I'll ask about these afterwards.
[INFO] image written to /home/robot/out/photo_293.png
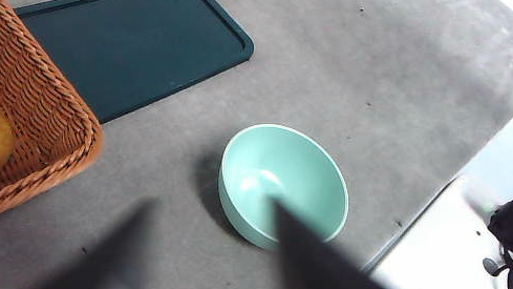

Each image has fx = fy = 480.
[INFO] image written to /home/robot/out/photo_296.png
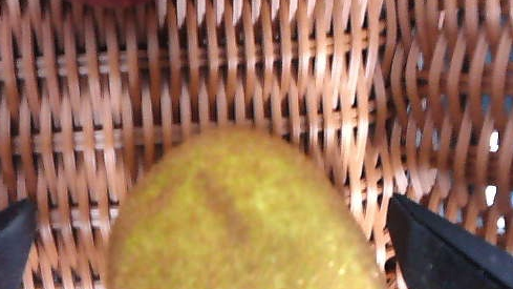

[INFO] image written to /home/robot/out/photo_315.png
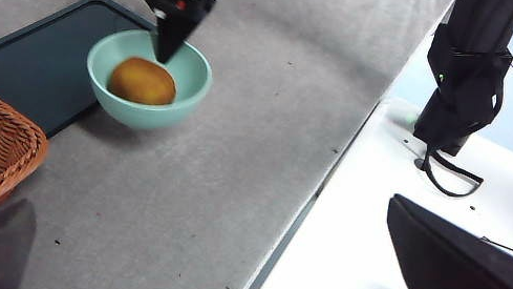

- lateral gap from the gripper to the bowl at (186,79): 32 mm left
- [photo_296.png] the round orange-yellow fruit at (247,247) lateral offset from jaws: 6 mm right
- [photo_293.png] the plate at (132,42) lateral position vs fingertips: 92 mm left
